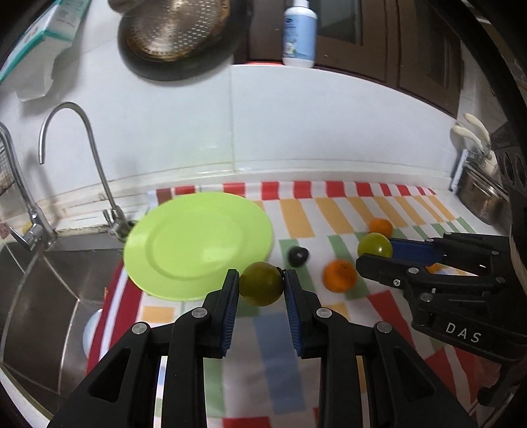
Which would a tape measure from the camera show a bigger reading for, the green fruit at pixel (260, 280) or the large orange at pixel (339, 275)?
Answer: the large orange
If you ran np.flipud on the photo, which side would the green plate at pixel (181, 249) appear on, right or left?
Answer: left
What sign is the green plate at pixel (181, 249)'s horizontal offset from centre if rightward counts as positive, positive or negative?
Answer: negative
